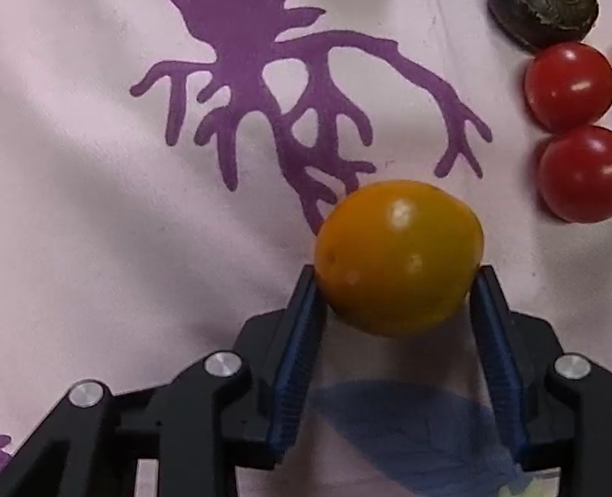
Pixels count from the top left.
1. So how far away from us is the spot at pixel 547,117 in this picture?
126 millimetres.
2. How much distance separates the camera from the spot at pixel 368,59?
136 millimetres.
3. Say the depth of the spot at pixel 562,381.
70 millimetres.
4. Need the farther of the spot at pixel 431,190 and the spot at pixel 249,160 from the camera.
The spot at pixel 249,160.
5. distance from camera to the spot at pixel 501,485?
124 millimetres.
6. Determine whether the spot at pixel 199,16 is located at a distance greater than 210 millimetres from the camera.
No.
